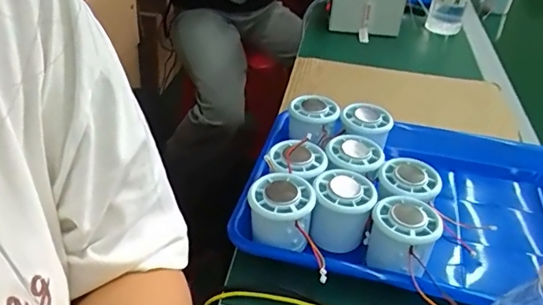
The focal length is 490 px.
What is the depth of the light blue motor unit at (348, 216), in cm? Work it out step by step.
Endpoints: (342, 169), (342, 253)
Real span ~ 7.6 cm
Span in pixels = 253 - 169 = 84 px
Depth = focal length * real span / span in pixels = 490 * 7.6 / 84 = 44.3 cm
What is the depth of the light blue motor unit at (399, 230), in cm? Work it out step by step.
Endpoints: (405, 195), (405, 274)
Real span ~ 6.6 cm
Span in pixels = 274 - 195 = 79 px
Depth = focal length * real span / span in pixels = 490 * 6.6 / 79 = 40.9 cm
